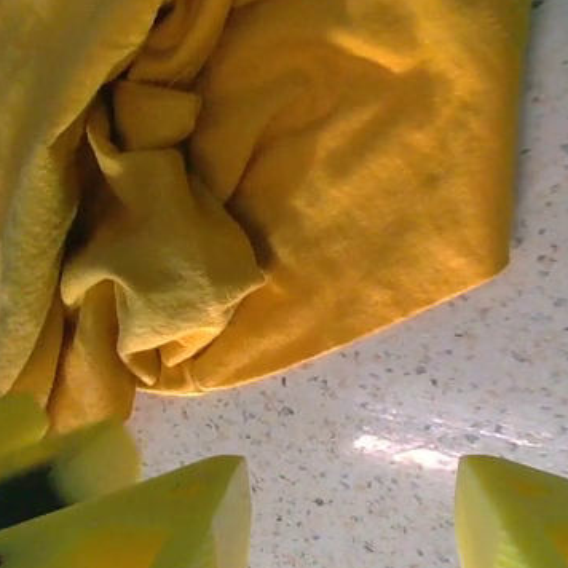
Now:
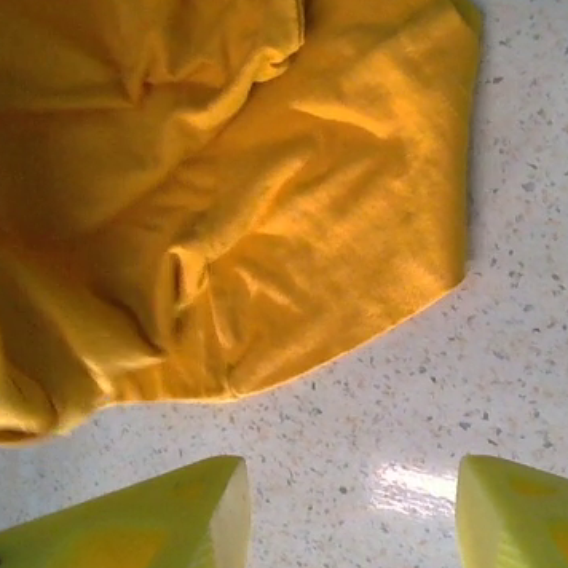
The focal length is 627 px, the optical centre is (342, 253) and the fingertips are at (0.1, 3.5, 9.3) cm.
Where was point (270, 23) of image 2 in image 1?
out of view
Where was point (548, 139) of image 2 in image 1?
out of view
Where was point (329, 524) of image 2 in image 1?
[302, 538]
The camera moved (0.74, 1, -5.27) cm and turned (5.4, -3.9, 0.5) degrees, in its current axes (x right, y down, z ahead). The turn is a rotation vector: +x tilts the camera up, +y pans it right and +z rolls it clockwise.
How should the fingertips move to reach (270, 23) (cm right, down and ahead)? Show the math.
Match in image 1: out of view, so can't triangulate
Depth ≈ 24.9 cm
Right of the camera = (x − centre x) × depth / focal length = (270 − 342) × 24.9 / 627 = -2.9 cm
Down from the camera = (y − centre y) × depth / focal length = (23 − 253) × 24.9 / 627 = -9.1 cm
From the fingertips = (right, down, depth) − fingertips = (-2.9, -9.1, 24.9) − (0.1, 3.5, 9.3) = (-3.0, -12.6, 15.6) cm
Would the fingertips close on that exact spot? no
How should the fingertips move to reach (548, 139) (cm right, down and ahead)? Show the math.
Match in image 1: out of view, so can't triangulate
Depth ≈ 21.2 cm
Right of the camera = (x − centre x) × depth / focal length = (548 − 342) × 21.2 / 627 = 7.0 cm
Down from the camera = (y − centre y) × depth / focal length = (139 − 253) × 21.2 / 627 = -3.9 cm
From the fingertips = (right, down, depth) − fingertips = (7.0, -3.9, 21.2) − (0.1, 3.5, 9.3) = (6.9, -7.4, 11.9) cm
Would the fingertips close on that exact spot? no
